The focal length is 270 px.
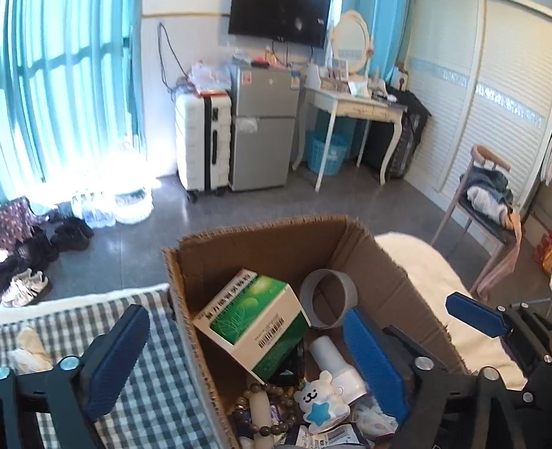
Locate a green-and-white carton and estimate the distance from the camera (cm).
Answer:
[257,320], 24.2 cm

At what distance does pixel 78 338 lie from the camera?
0.893 feet

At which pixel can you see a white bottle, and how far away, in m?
(336,368), 0.287 m

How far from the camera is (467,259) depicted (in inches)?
62.78

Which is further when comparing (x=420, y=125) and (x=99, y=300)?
(x=420, y=125)

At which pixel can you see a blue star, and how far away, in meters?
[319,403], 0.241 meters

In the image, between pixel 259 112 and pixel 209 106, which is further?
pixel 259 112

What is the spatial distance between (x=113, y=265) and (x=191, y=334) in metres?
1.190

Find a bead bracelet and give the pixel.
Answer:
(269, 416)

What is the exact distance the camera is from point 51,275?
3.189ft

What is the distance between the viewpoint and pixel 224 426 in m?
0.139

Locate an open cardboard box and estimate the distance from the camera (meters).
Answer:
[257,237], 0.290 meters

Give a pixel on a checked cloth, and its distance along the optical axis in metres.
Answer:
(152, 416), 0.233 metres

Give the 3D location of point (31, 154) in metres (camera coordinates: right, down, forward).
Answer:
(-1.685, -0.528, 1.258)

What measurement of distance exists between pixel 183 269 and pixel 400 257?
437mm

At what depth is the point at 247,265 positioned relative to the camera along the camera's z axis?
317 millimetres

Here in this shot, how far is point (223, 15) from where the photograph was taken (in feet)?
4.365

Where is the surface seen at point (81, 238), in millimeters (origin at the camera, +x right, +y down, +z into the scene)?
(-1022, 66, 1160)

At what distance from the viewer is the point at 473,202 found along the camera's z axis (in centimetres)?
116.5

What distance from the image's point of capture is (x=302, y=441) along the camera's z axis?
209 mm

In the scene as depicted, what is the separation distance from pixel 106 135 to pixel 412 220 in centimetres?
228.3

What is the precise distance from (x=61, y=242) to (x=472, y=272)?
2567 millimetres

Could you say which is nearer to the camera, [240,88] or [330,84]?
[240,88]
